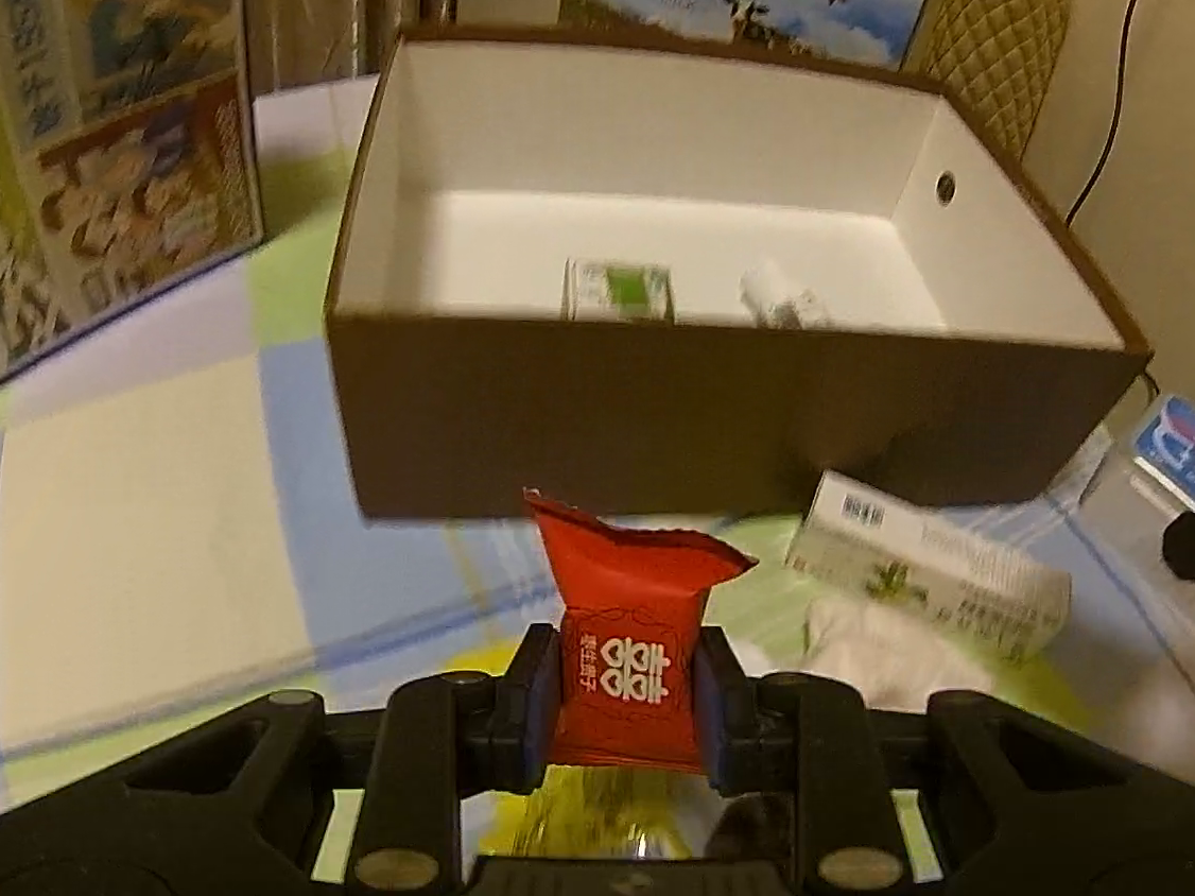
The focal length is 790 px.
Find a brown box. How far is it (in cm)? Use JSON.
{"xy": [734, 435], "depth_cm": 30.3}
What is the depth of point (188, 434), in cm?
33.1
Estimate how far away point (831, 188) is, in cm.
50.4
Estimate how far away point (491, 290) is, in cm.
42.1
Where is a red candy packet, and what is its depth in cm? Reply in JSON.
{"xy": [633, 626], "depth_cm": 14.4}
